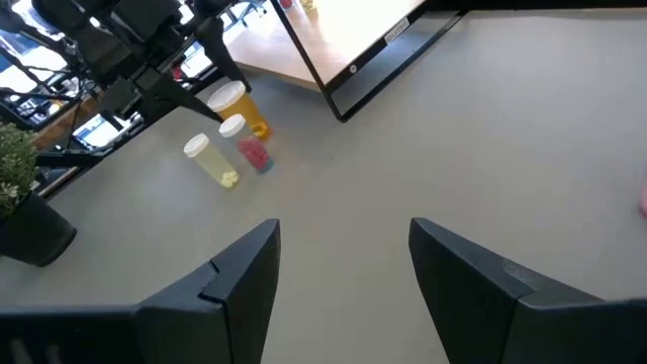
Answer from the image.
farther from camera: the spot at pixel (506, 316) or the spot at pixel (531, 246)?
I think the spot at pixel (531, 246).
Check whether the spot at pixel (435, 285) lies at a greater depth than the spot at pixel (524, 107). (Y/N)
N
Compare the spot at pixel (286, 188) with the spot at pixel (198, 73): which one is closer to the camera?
It looks like the spot at pixel (286, 188) is nearer.
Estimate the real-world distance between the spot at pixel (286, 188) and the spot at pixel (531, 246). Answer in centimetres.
18.9 centimetres or so.
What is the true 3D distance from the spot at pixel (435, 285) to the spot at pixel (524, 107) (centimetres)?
Just about 18.2 centimetres.
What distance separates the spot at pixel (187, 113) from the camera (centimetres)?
Looks like 52.4 centimetres.
